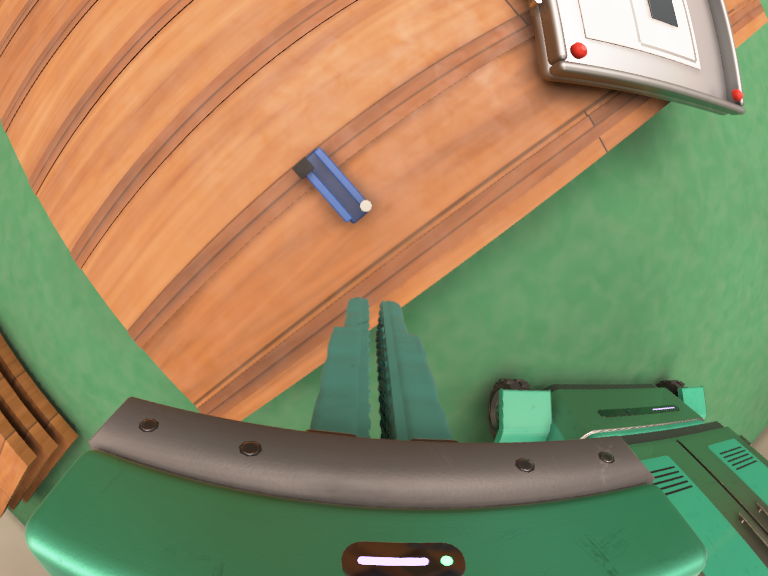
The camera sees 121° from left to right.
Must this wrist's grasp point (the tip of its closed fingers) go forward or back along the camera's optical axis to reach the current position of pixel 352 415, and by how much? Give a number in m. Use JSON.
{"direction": "back", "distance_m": 0.109}

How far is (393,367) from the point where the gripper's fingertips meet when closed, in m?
0.08

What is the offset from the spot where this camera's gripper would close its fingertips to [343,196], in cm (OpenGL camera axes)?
(-3.7, 11.5, -17.2)

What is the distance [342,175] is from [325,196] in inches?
1.13

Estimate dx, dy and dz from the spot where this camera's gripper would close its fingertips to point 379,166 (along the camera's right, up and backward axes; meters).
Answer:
(0.002, 0.148, -0.170)

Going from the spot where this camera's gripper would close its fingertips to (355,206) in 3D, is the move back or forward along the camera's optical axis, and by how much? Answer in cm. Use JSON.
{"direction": "forward", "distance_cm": 17.5}

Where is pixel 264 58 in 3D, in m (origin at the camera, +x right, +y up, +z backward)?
(-0.132, 0.253, -0.332)

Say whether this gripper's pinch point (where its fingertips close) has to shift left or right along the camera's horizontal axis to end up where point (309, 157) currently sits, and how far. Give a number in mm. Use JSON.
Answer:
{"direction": "left", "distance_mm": 73}

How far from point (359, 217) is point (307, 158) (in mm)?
86

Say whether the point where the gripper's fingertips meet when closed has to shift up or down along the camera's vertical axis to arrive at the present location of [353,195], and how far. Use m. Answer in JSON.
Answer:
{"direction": "up", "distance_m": 0.115}

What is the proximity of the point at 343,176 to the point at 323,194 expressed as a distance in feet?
0.09

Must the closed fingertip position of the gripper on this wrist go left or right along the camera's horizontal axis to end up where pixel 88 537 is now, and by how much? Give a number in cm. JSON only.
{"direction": "left", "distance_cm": 3.9}

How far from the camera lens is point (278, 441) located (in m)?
0.07

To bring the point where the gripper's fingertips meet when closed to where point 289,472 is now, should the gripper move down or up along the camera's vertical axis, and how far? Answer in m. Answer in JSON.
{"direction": "down", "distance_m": 0.017}

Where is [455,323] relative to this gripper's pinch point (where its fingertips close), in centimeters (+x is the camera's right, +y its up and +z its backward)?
(12.8, -4.2, -39.9)

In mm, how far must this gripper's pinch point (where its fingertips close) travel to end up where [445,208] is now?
226

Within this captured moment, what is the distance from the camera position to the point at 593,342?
0.63m

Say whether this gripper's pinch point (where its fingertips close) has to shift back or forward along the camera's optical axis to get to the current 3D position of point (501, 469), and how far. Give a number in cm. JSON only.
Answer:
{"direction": "back", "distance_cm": 13.9}

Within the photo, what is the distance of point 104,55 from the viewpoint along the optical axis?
1.014ft

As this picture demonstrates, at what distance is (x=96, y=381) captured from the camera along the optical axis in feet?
2.03
